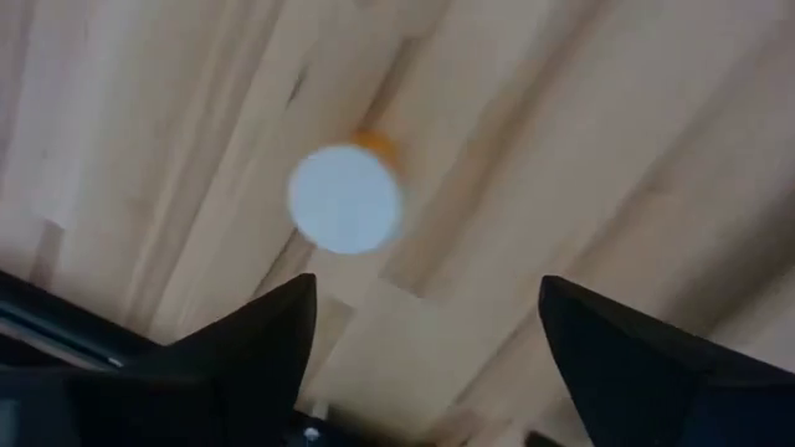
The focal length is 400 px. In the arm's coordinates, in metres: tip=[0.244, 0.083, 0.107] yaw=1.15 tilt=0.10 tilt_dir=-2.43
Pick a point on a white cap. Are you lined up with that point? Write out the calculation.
White cap: at (343, 188)
Spot straight below the gripper: (438, 194)
Error right in the image ~ -0.037 m
Error up in the image ~ 0.017 m
Image right, in the arm's axes = (cos(yaw), sin(yaw)) = (cos(1.15), sin(1.15)) = (0.408, 0.913)
Image up, in the arm's axes = (-sin(yaw), cos(yaw)) = (-0.913, 0.408)
Move = error right * image right + error up * image up = -0.037 * (0.408, 0.913) + 0.017 * (-0.913, 0.408) = (-0.031, -0.027) m
Target = tip + move = (0.244, 0.083) + (-0.031, -0.027) = (0.213, 0.056) m
Distance to move = sqrt((-0.031)**2 + (-0.027)**2) = 0.041 m
Lined up (within 0.02 m)? 0.041 >= 0.02, so no
